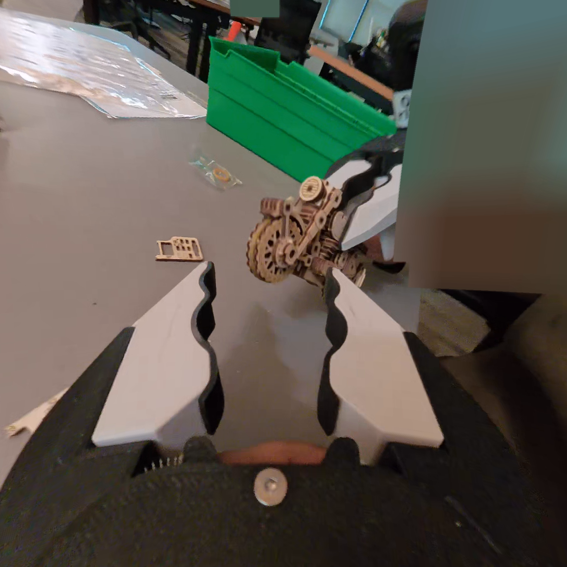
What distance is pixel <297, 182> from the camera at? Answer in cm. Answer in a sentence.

The distance from the camera to pixel <297, 182> is 43.1 cm.

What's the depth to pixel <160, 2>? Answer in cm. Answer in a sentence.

The camera sees pixel <160, 2> at a depth of 188.9 cm.

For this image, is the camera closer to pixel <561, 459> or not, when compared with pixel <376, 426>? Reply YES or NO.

NO

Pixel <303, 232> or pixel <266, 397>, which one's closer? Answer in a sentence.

Of pixel <303, 232> and pixel <266, 397>, the one nearer the lens is pixel <303, 232>.

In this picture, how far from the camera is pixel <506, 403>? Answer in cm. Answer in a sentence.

The distance between the lens and pixel <506, 403> is 20.3 cm.

